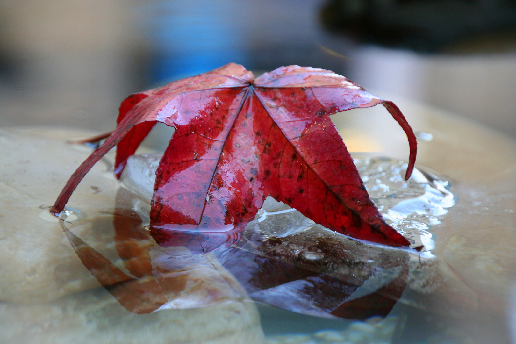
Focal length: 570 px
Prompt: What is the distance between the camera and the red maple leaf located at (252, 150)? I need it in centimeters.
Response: It's about 14.3 cm away.

